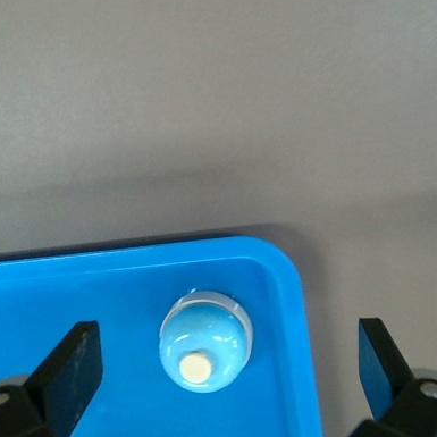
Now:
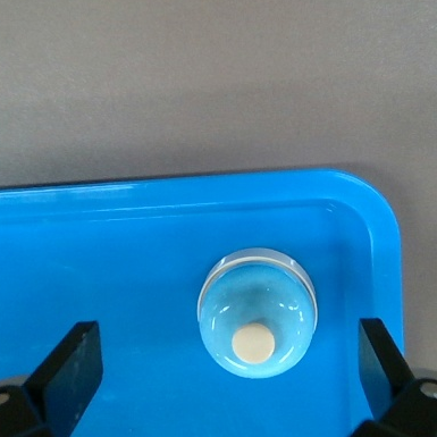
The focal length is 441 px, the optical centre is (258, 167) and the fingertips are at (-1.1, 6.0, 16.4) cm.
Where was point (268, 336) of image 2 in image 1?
[205, 362]
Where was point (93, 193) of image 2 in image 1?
[80, 259]
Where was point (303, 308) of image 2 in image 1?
[237, 339]
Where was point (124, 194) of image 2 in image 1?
[103, 258]
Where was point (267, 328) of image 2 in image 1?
[205, 356]
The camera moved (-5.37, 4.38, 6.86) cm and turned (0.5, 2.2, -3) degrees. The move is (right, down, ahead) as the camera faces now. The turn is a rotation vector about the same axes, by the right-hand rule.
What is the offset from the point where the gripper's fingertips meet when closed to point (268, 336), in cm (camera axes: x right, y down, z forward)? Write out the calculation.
Match in image 1: (205, 362)
Lens distortion: small
Without the rotation = (205, 362) rotated by (-0.5, -2.2, 3) degrees = (177, 364)
Disparity in x = 177 - 268 = -91 px
Pixels from centre = 177 - 258 = -81 px
Depth = (focal length × move right - pixels from centre × move ahead) / disparity = (441 × (-5.37) - (-81) × 6.86) / (-91) = (-2368.17 - (-555.66)) / (-91) = -1812.51 / (-91) = 19.9 cm
Right of the camera = (x - centre x) × depth / focal length = (268 - 258) × 19.9 / 441 = 0.5 cm
Down from the camera = (y - centre y) × depth / focal length = (336 - 167) × 19.9 / 441 = 7.6 cm
From the fingertips = (right, down, depth) - fingertips = (0.5, 7.6, 19.9) - (-1.1, 6.0, 16.4) = (1.6, 1.6, 3.5) cm
Between the fingers? no
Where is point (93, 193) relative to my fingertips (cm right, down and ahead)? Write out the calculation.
Match in image 1: (80, 259)
Lens distortion: small
Without the rotation = (80, 259) rotated by (-0.5, -2.2, 3) degrees = (55, 255)
Disparity in y = 255 - 193 = 62 px
Pixels from centre = 255 - 167 = 88 px
Depth = (focal length × move down - pixels from centre × move ahead) / disparity = (441 × 4.38 - 88 × 6.86) / 62 = (1931.58 - 603.68) / 62 = 1327.9 / 62 = 21.4 cm
Right of the camera = (x - centre x) × depth / focal length = (93 - 258) × 21.4 / 441 = -8.0 cm
Down from the camera = (y - centre y) × depth / focal length = (193 - 167) × 21.4 / 441 = 1.3 cm
From the fingertips = (right, down, depth) - fingertips = (-8.0, 1.3, 21.4) - (-1.1, 6.0, 16.4) = (-6.9, -4.7, 5.0) cm
Between the fingers? no
